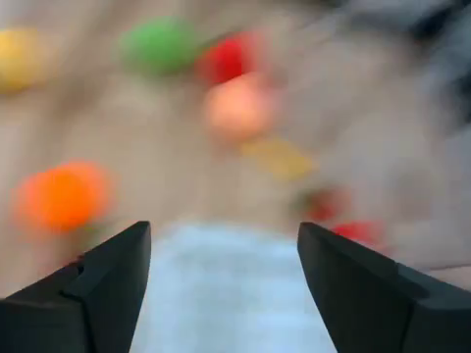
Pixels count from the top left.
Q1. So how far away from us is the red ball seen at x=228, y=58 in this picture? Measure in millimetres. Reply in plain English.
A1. Around 337 mm.

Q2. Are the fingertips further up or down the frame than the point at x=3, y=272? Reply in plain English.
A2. In the frame, the fingertips appear further up.

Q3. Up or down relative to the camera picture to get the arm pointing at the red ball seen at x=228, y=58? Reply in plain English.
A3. Looks like up.

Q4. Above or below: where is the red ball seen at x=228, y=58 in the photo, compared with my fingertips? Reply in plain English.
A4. The red ball seen at x=228, y=58 appears above the fingertips in the photo.

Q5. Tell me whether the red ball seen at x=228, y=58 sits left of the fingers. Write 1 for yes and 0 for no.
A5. 0

